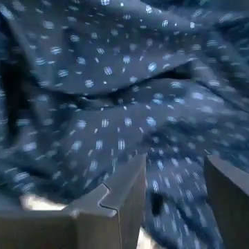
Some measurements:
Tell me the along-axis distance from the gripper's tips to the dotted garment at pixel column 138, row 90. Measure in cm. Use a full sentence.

The remaining forward travel before the fingers are even with the dotted garment at pixel column 138, row 90 is 9.7 centimetres.

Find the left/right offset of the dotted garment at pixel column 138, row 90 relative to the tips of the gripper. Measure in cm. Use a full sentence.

Relative to the jaws, the side-to-side position of the dotted garment at pixel column 138, row 90 is 2.3 centimetres left.

